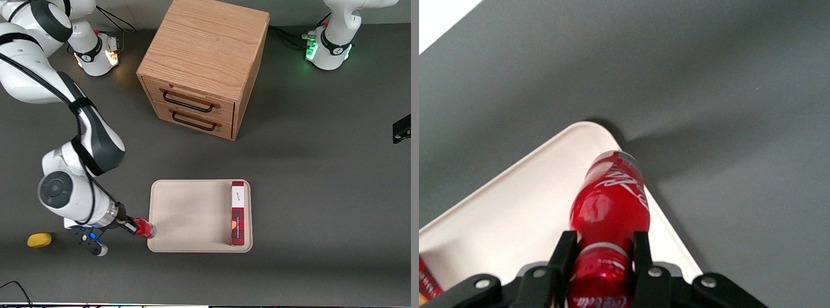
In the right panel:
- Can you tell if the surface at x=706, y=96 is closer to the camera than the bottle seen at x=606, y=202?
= No
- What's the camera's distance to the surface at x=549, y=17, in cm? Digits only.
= 30.0
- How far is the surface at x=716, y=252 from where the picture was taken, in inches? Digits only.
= 12.5
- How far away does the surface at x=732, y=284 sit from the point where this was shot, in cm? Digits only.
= 10.1
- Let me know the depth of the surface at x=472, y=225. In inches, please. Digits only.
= 13.6
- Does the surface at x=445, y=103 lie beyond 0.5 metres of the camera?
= No
